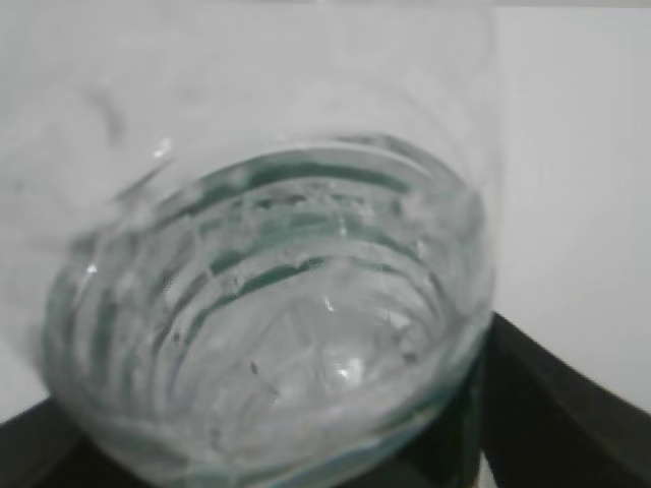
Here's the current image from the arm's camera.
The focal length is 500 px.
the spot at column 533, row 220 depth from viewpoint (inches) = 7.6
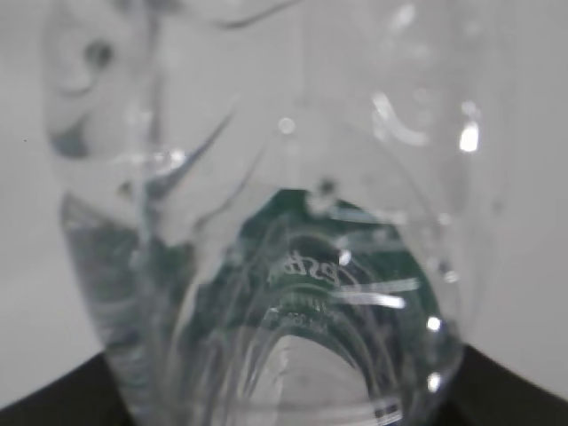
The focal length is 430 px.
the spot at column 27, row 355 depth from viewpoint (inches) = 9.6
